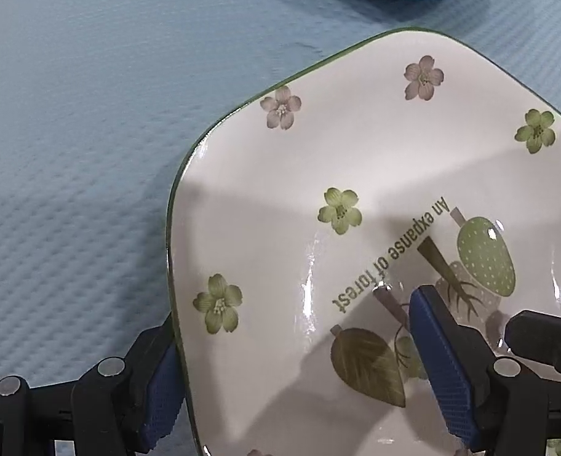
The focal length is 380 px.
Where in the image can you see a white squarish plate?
(375,165)

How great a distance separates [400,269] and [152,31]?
0.156m

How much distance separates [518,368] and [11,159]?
20.6cm

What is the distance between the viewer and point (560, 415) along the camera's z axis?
59 millimetres

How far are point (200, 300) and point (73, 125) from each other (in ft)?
0.329

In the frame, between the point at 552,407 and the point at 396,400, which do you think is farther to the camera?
the point at 396,400

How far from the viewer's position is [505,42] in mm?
184

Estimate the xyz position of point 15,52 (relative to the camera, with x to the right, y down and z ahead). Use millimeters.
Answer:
(-140, -86, 145)

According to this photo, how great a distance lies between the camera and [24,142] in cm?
14.4

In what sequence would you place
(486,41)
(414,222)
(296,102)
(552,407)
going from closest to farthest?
(552,407), (296,102), (414,222), (486,41)

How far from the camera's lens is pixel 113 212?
14.7 cm

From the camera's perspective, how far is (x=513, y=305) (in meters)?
0.155

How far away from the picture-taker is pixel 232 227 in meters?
0.129

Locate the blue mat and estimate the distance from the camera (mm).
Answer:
[67, 92], 149 mm

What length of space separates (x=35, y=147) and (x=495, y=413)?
19.3cm

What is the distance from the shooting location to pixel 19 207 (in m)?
0.142

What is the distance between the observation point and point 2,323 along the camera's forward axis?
0.426 ft

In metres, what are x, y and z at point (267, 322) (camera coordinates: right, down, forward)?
(-0.005, 0.034, 0.133)

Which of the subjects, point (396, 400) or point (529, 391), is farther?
point (396, 400)
